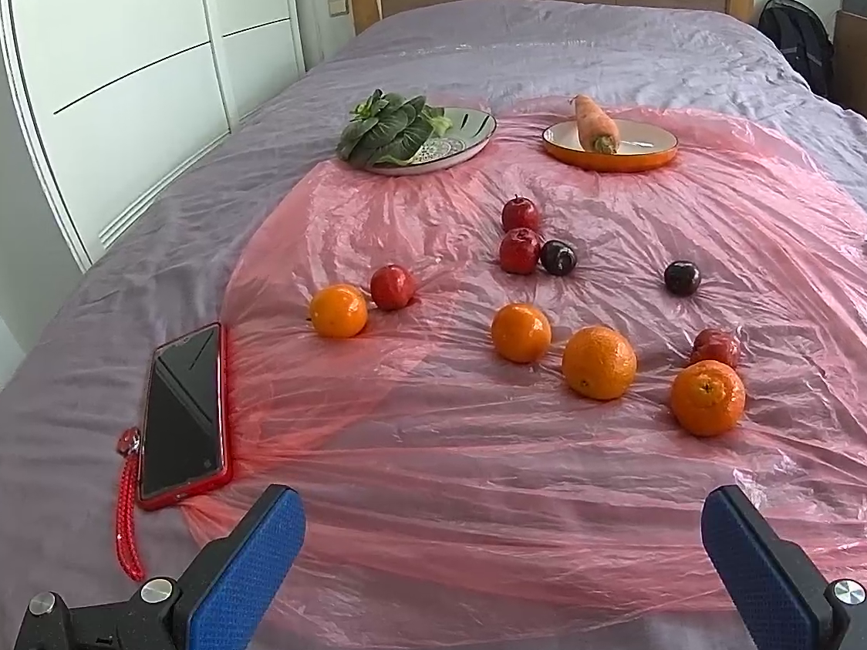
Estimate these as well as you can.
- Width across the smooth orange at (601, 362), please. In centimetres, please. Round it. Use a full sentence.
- The breadth of the smooth orange at (601, 362) is about 4 centimetres.
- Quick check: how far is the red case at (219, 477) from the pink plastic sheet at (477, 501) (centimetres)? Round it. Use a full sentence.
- Taking depth into account, the red case at (219, 477) and the pink plastic sheet at (477, 501) are 16 centimetres apart.
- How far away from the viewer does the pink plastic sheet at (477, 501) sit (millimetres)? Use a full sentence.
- The camera is separated from the pink plastic sheet at (477, 501) by 224 millimetres.
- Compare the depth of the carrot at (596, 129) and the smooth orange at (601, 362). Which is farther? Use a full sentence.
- For the carrot at (596, 129) versus the smooth orange at (601, 362), the deeper object is the carrot.
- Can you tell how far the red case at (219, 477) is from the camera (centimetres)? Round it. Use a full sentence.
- In camera coordinates, the red case at (219, 477) has a depth of 24 centimetres.
